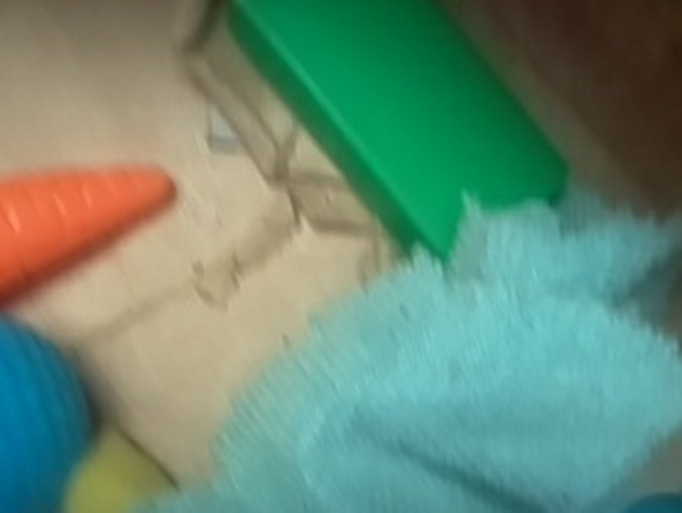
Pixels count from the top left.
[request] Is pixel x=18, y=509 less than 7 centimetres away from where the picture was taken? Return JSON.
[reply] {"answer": false}
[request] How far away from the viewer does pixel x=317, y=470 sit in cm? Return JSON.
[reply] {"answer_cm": 11.8}
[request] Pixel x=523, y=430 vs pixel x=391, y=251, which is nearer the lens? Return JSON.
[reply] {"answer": "pixel x=523, y=430"}
